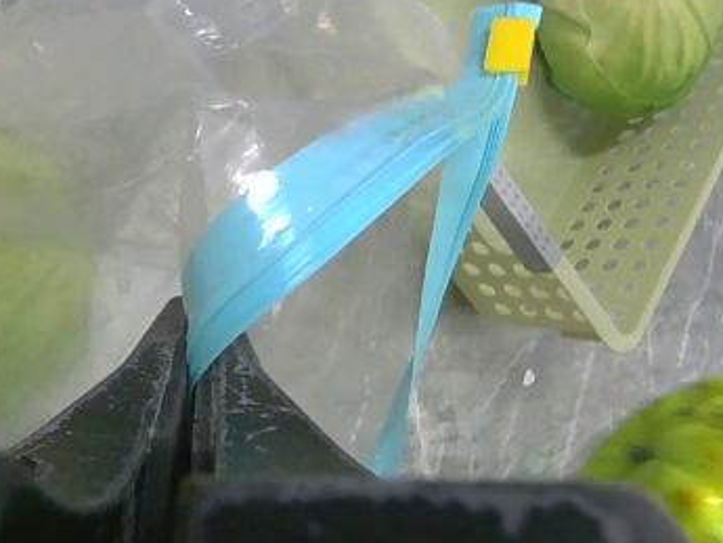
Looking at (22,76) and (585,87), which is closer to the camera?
(22,76)

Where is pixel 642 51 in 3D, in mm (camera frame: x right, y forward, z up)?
(139, 429, 111)

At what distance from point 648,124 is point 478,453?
215mm

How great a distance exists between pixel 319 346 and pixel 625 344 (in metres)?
0.135

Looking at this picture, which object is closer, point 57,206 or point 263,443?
point 263,443

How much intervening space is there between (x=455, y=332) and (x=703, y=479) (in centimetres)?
24.3

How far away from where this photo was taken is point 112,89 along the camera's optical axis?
30.0 cm

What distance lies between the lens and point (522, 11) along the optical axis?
0.636 ft

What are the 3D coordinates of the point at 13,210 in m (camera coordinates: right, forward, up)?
(-0.117, 0.264, 0.020)

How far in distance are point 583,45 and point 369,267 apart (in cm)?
16.3

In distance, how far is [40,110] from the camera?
28.1 centimetres

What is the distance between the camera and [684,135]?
1.547ft

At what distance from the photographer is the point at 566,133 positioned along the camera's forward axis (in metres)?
0.496

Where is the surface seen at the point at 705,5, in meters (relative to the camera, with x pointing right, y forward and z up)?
(0.171, 0.432, 0.135)

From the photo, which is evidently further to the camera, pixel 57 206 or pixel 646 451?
pixel 57 206

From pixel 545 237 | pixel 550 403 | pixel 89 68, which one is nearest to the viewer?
pixel 89 68

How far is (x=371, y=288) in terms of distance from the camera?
0.403 metres

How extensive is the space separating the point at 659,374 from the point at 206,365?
1.625 feet

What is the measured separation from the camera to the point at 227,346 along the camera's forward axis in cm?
11.7

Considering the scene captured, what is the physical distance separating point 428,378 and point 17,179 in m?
0.234

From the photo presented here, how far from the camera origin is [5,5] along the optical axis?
285 mm

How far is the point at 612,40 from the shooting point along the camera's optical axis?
430 millimetres

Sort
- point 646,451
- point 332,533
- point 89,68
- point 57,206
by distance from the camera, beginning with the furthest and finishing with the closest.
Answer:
point 89,68 > point 57,206 > point 646,451 > point 332,533
